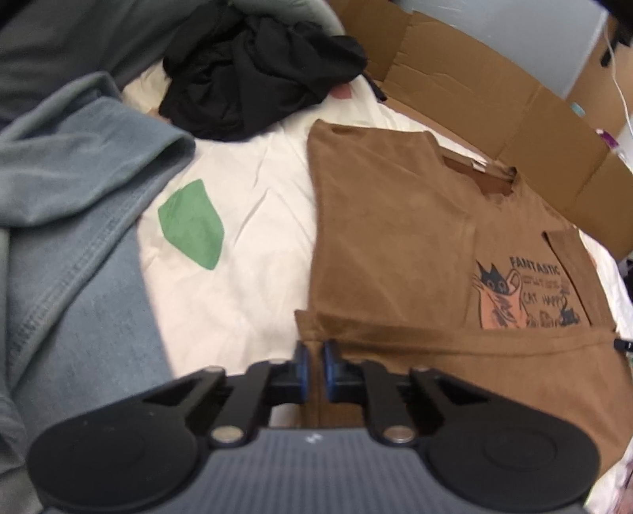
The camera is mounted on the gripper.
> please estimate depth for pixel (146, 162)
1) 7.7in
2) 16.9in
1) 7.7in
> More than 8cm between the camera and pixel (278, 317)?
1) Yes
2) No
1) Yes
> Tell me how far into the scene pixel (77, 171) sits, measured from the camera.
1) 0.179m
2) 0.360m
1) 0.179m
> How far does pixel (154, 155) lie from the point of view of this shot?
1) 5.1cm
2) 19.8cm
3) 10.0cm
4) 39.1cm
2) 19.8cm
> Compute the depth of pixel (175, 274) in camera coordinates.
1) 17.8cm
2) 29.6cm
1) 17.8cm
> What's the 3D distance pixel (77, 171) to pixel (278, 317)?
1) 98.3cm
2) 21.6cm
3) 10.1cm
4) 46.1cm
2) 21.6cm
